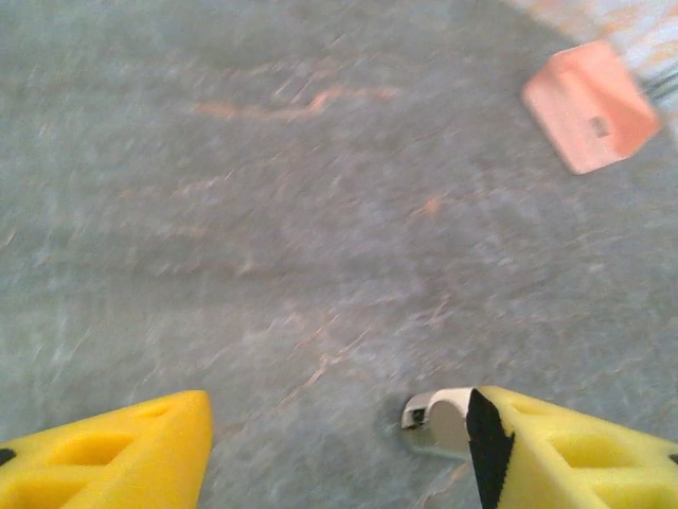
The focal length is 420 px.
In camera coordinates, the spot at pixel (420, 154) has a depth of thirty-three centimetres.
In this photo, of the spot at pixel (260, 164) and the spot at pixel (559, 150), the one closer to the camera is the spot at pixel (260, 164).
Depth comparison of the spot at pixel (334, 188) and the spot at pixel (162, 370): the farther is the spot at pixel (334, 188).
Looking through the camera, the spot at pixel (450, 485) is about twenty-four centimetres away.
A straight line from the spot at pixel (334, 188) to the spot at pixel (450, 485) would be nineteen centimetres long.
